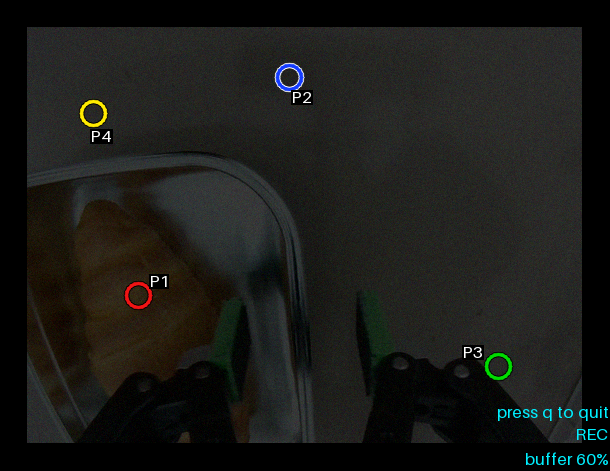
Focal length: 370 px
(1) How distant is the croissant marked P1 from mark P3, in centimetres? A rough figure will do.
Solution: 18
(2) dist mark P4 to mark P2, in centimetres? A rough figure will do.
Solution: 9
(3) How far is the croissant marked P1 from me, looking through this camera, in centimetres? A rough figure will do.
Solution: 14
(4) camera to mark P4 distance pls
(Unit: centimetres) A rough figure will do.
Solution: 14
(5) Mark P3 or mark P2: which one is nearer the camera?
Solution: mark P2
